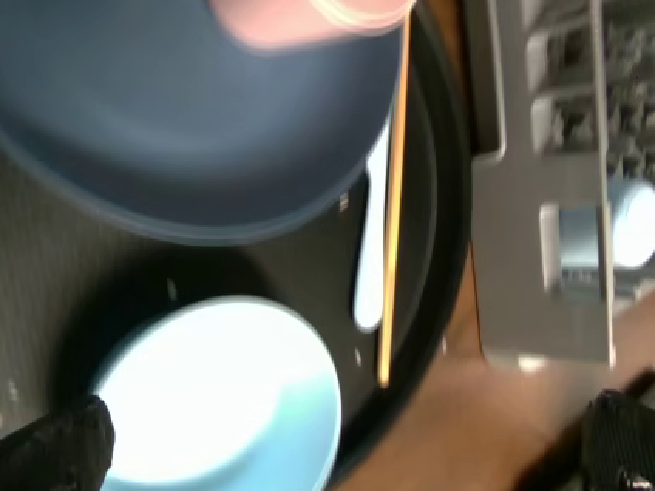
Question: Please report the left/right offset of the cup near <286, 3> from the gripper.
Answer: Left by 2.4 centimetres.

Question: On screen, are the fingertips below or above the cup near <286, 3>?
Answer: Below.

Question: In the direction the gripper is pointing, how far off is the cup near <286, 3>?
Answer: ~14.6 centimetres.

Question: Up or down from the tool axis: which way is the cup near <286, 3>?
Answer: Up.

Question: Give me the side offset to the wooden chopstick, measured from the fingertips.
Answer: Right by 2.3 centimetres.

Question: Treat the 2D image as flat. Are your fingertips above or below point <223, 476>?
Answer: Above.

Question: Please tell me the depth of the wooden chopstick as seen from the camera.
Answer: ~32.2 centimetres.

